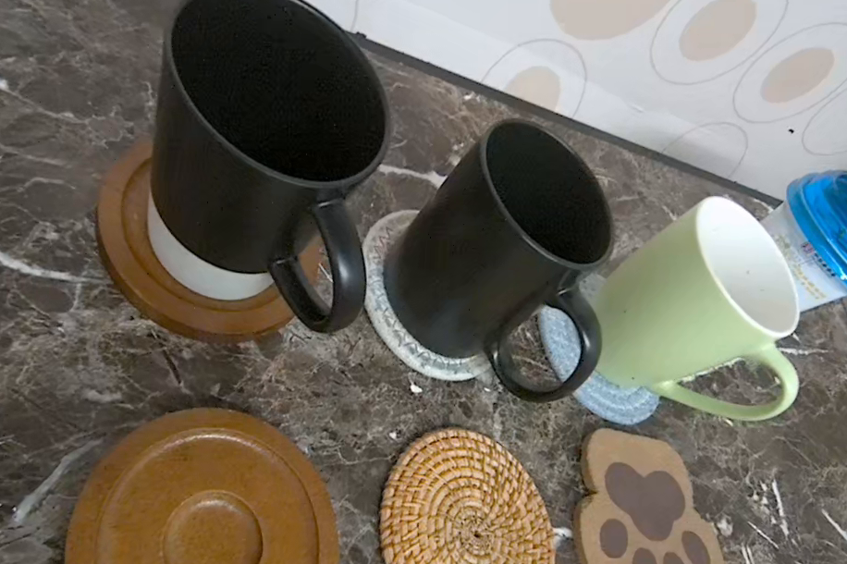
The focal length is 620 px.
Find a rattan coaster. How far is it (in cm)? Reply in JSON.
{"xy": [466, 519], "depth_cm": 32.1}
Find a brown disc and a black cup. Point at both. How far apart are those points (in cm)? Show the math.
Brown disc: at (201, 553), depth ≈ 25.4 cm
Black cup: at (269, 106), depth ≈ 27.7 cm
Offset across the image ≈ 18.0 cm
Depth offset = 27.7 - 25.4 = 2.3 cm
Distance = sqrt(offset across the image^2 + depth offset^2) = sqrt(18.0^2 + 2.3^2) = 18.1 cm
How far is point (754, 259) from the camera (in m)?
0.36
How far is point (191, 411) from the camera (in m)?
0.27
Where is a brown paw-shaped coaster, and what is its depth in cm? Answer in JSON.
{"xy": [651, 553], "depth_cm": 36.9}
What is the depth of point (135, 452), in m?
0.25
